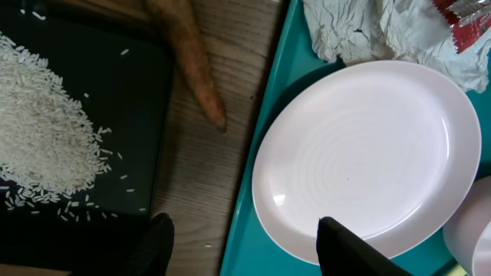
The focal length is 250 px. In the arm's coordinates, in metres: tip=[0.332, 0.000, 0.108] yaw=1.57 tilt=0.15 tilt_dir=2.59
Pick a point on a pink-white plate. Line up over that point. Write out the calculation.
Pink-white plate: at (367, 159)
Spot straight below the gripper: (234, 133)
Offset right in the image ≈ 0.114 m
Offset up in the image ≈ -0.024 m
Image right, in the arm's axes = (cos(yaw), sin(yaw)) = (cos(1.57), sin(1.57)) = (0.001, 1.000)
Image up, in the arm's axes = (-sin(yaw), cos(yaw)) = (-1.000, 0.001)
Move = offset right * image right + offset up * image up = 0.114 * (0.001, 1.000) + (-0.024) * (-1.000, 0.001) = (0.024, 0.114) m
Goal = tip + move = (0.332, 0.000) + (0.024, 0.114) = (0.356, 0.114) m
Length of the move = sqrt(0.024^2 + 0.114^2) = 0.116 m
Lined up already (within 0.02 m)? 0.116 >= 0.02, so no
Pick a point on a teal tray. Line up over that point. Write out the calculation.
Teal tray: at (255, 257)
Spot straight below the gripper: (234, 133)
Offset right in the image ≈ 0.019 m
Offset up in the image ≈ -0.131 m
Image right, in the arm's axes = (cos(yaw), sin(yaw)) = (cos(1.57), sin(1.57)) = (0.001, 1.000)
Image up, in the arm's axes = (-sin(yaw), cos(yaw)) = (-1.000, 0.001)
Move = offset right * image right + offset up * image up = 0.019 * (0.001, 1.000) + (-0.131) * (-1.000, 0.001) = (0.131, 0.019) m
Goal = tip + move = (0.332, 0.000) + (0.131, 0.019) = (0.463, 0.019) m
Length of the move = sqrt(0.131^2 + 0.019^2) = 0.132 m
Lined up already (within 0.02 m)? 0.132 >= 0.02, so no
